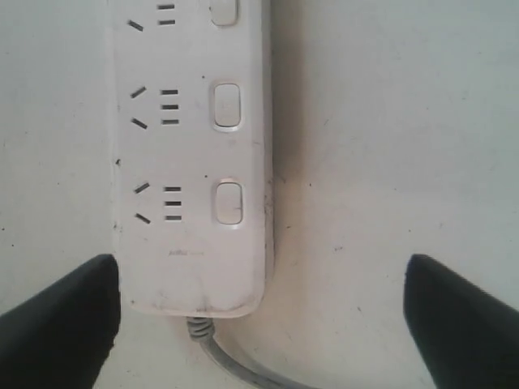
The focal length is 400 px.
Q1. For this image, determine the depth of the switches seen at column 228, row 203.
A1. I'd say 16.4 centimeters.

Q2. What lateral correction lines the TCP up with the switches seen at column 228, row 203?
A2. 1.4 centimeters left or so.

